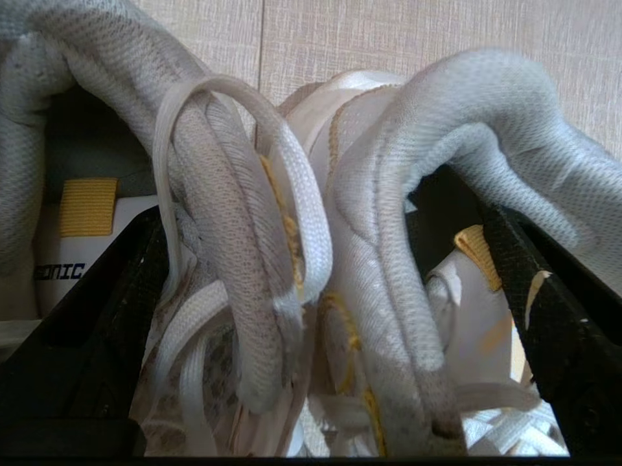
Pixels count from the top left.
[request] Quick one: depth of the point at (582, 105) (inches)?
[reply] Around 8.6 in
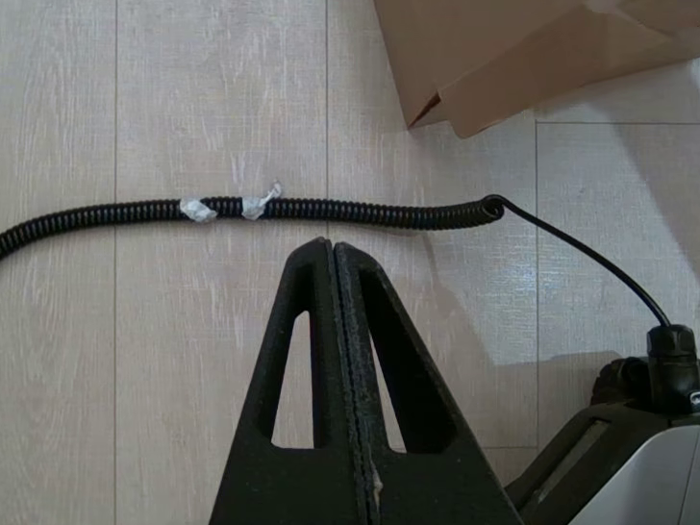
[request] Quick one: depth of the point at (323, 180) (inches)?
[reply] Around 23.6 in
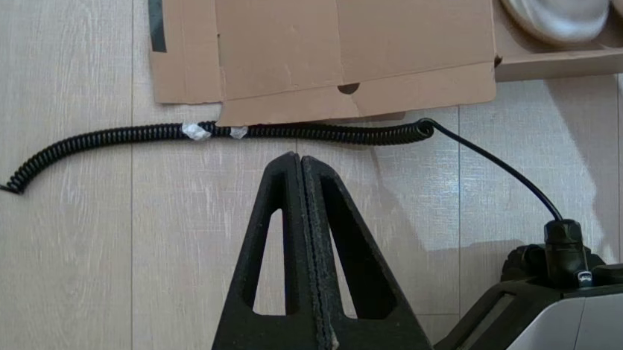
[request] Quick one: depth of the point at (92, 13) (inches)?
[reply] Around 22.5 in
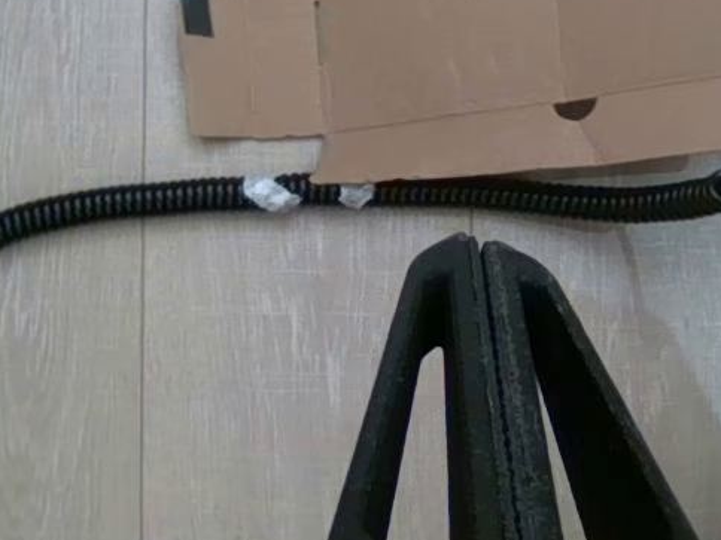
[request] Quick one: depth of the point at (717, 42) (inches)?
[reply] Around 19.8 in
